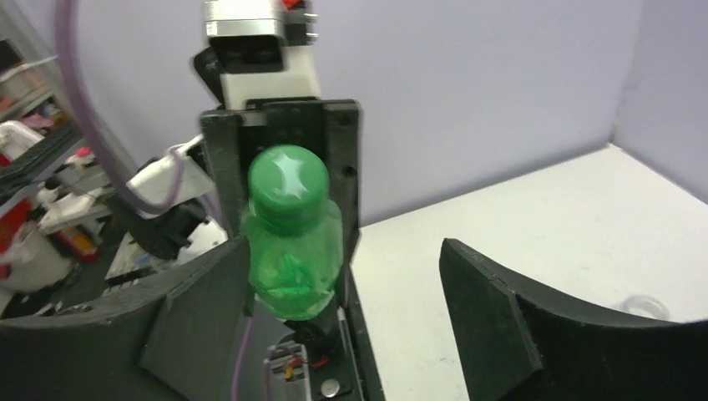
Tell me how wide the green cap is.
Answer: The width across the green cap works out to 0.031 meters.
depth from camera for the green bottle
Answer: The green bottle lies at roughly 0.146 meters from the camera.
